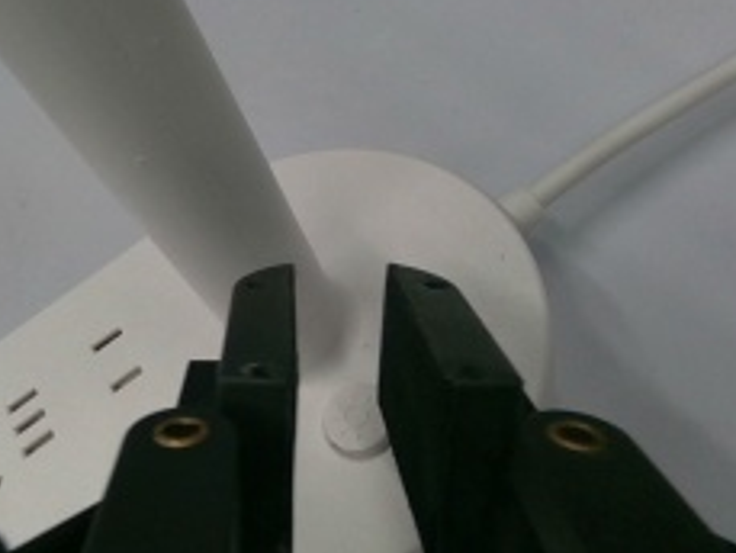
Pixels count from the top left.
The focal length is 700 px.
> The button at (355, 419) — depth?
~13.5 centimetres.
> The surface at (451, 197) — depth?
~15.9 centimetres.
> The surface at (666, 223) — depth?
~18.0 centimetres.
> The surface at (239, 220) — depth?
~9.6 centimetres.
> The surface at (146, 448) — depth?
~6.5 centimetres.
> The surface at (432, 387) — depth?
~8.1 centimetres.
